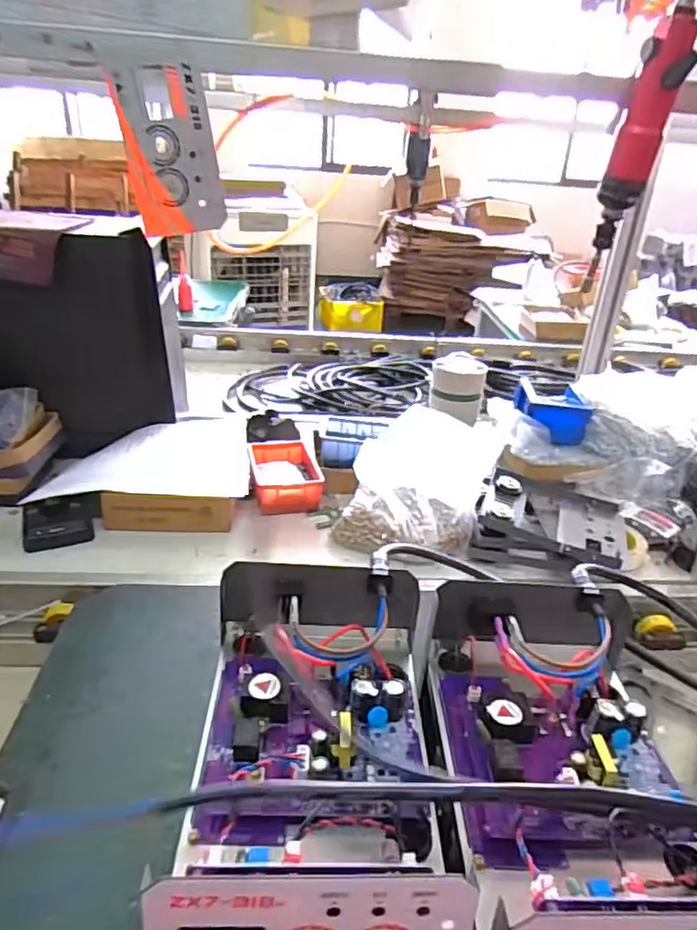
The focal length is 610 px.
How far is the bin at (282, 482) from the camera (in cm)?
94.8
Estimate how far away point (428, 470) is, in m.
0.762
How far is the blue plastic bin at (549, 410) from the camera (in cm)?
105.9
